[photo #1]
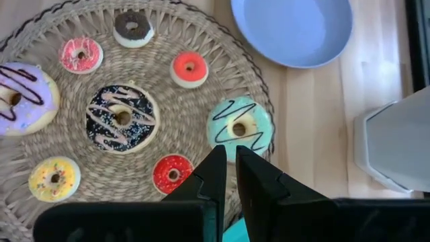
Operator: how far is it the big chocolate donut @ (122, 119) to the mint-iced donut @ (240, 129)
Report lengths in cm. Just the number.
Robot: 14.6
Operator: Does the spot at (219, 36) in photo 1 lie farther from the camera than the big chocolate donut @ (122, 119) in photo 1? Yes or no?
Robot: yes
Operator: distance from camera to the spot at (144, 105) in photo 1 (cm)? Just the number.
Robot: 24.9
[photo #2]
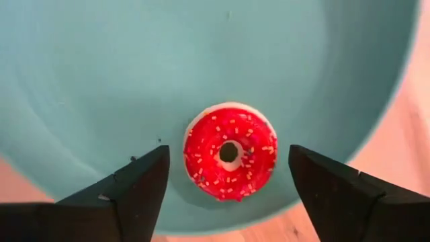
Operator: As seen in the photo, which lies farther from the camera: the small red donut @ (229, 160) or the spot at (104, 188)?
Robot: small red donut @ (229, 160)
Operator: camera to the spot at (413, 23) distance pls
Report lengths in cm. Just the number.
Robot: 9.0
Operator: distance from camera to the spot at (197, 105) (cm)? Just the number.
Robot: 11.8
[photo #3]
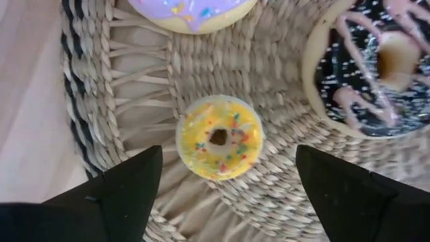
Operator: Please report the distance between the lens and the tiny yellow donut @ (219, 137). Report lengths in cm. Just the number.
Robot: 12.2
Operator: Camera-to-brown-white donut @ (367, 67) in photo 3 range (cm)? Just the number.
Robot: 10.6
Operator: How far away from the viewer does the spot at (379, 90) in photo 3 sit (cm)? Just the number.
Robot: 10.8
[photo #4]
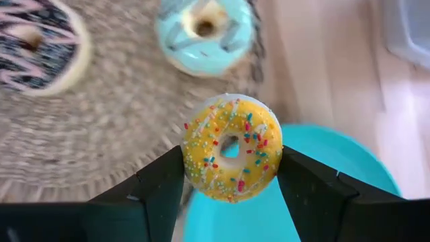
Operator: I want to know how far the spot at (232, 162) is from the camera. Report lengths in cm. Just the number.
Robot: 9.7
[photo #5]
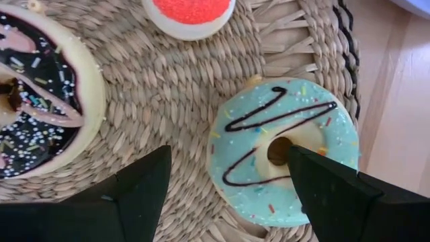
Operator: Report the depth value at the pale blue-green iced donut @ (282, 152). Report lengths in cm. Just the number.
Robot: 12.7
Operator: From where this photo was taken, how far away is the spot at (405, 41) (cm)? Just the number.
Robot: 14.9
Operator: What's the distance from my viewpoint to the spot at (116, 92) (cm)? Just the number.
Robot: 12.8
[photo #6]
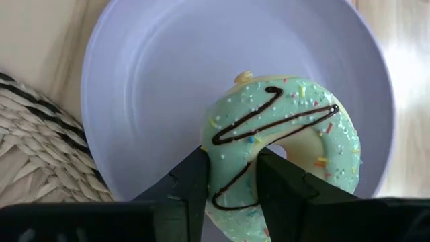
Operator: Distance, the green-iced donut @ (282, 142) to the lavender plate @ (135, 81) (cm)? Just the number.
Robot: 9.4
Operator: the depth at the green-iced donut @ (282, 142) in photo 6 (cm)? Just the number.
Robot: 9.8
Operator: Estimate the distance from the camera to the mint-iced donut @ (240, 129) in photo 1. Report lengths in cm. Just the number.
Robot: 28.7
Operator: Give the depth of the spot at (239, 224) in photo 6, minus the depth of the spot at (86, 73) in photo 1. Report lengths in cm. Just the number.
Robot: -18.2
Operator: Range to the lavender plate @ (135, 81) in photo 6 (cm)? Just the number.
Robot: 13.5
